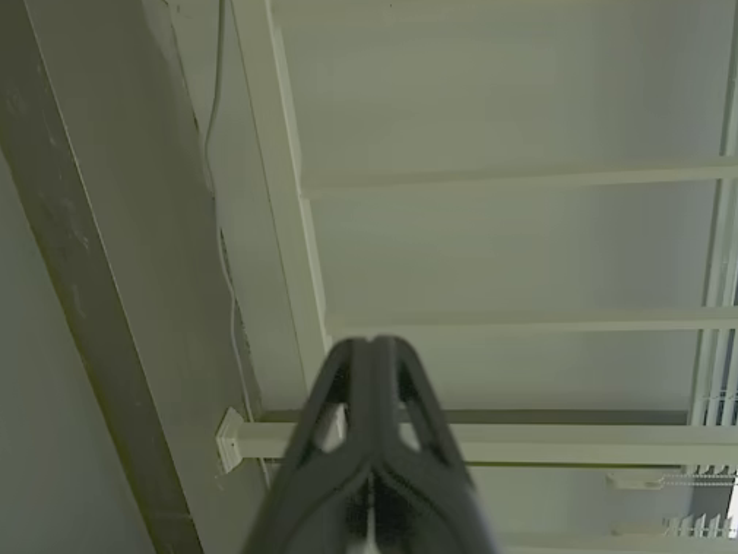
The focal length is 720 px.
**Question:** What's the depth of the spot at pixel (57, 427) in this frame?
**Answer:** 73.5 centimetres

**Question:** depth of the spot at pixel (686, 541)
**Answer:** 104.1 centimetres

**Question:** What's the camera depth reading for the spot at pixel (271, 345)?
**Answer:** 114.5 centimetres

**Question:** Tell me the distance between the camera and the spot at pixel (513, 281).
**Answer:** 105.6 centimetres

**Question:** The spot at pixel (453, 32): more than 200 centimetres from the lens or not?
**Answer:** No

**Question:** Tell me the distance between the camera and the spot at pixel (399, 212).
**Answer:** 103.1 centimetres

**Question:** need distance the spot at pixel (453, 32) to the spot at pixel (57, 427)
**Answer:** 67.2 centimetres

